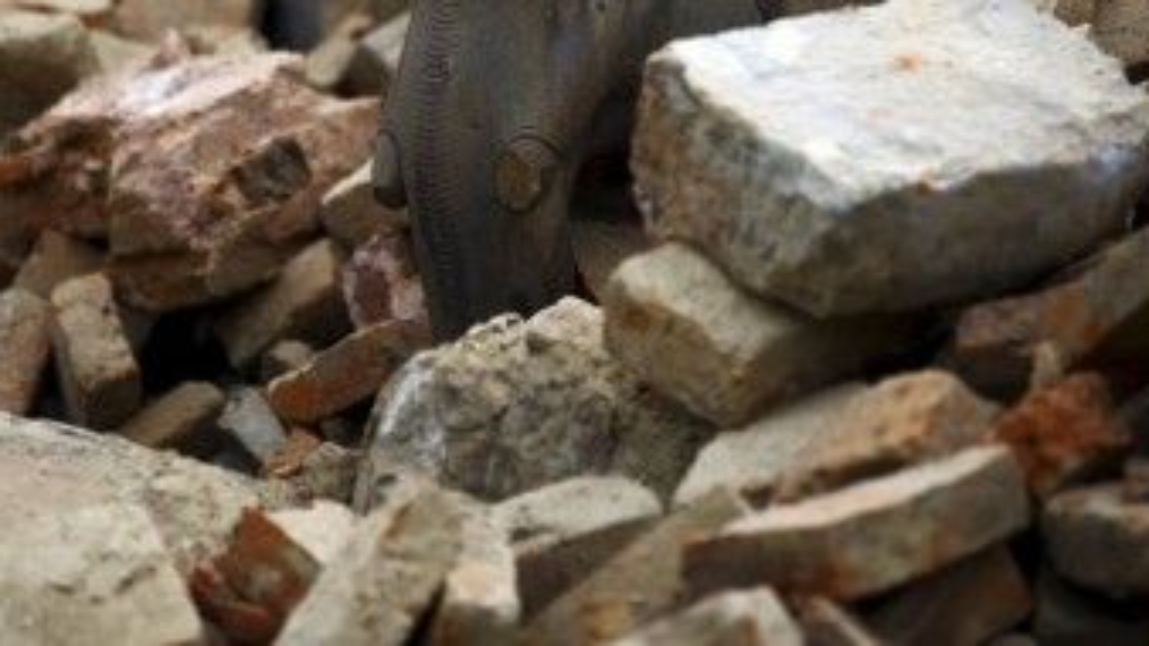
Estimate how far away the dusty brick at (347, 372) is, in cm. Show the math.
Edge pixels: (276, 415), (427, 325)
Actual span ≈ 28.8 cm
Apparent span = √((427 - 276)² + (415 - 325)²) = 176 px
Focal length ≈ 2820 px
Depth = focal length · actual span / apparent span = 2820 · 28.8 / 176 = 461.5 cm
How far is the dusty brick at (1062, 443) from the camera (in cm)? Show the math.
Edge pixels: (997, 441), (1104, 379)
Actual span ≈ 14.1 cm
Apparent span = √((1104 - 997)² + (441 - 379)²) = 124 px
Depth = focal length · actual span / apparent span = 2820 · 14.1 / 124 = 320.7 cm
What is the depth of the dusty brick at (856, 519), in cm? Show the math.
Edge pixels: (686, 590), (1027, 490)
Actual span ≈ 38.5 cm
Apparent span = √((1027 - 686)² + (590 - 490)²) = 355 px
Depth = focal length · actual span / apparent span = 2820 · 38.5 / 355 = 305.8 cm
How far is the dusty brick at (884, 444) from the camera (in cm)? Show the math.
Edge pixels: (776, 481), (998, 413)
Actual span ≈ 26.6 cm
Apparent span = √((998 - 776)² + (481 - 413)²) = 232 px
Depth = focal length · actual span / apparent span = 2820 · 26.6 / 232 = 323.3 cm
